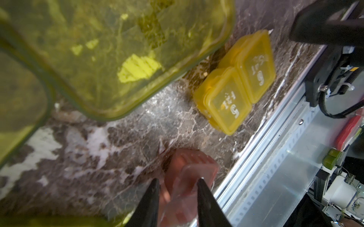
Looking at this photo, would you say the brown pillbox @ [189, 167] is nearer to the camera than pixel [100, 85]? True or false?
false

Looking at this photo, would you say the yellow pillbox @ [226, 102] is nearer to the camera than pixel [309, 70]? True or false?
true

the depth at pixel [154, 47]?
2.8 inches

